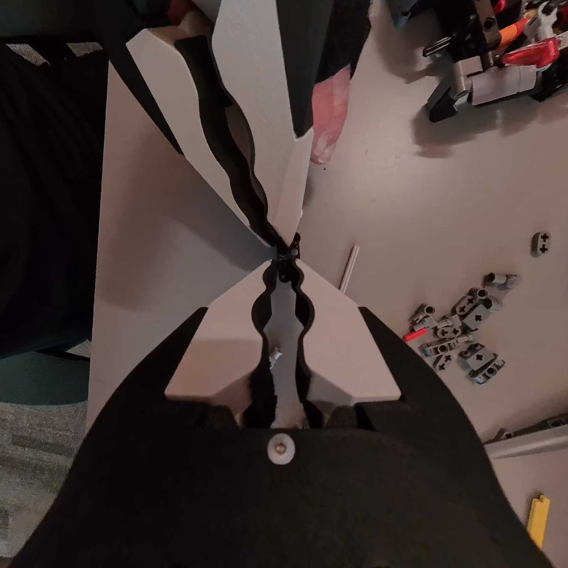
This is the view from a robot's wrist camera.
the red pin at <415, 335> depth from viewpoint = 6.7in
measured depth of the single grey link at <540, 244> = 6.2in
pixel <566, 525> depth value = 6.8in
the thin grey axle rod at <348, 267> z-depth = 6.8in
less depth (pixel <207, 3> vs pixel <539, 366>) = pixel <207, 3>
